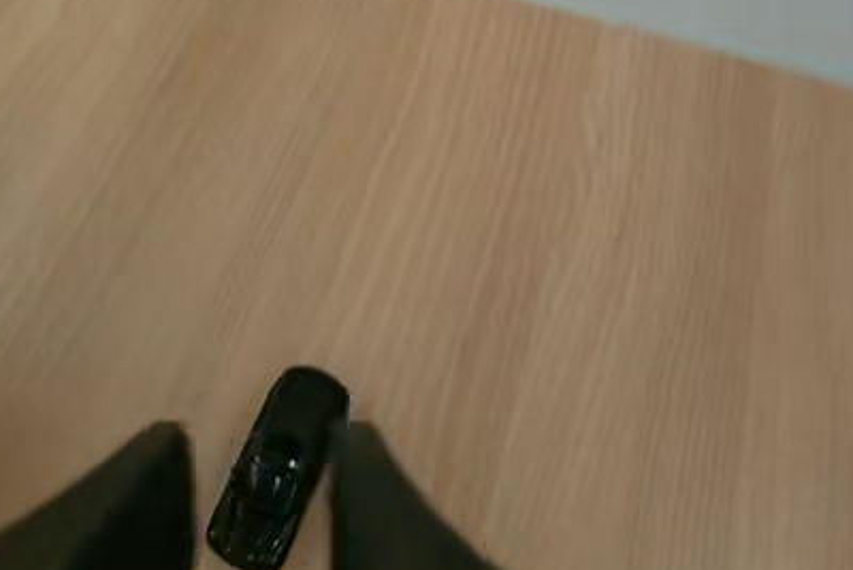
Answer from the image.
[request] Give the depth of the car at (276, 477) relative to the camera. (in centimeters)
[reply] I'd say 26.6 centimeters.
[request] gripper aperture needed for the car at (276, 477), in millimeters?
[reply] That'd be about 27 millimeters.
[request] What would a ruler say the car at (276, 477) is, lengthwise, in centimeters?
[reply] About 6.7 centimeters, I think.
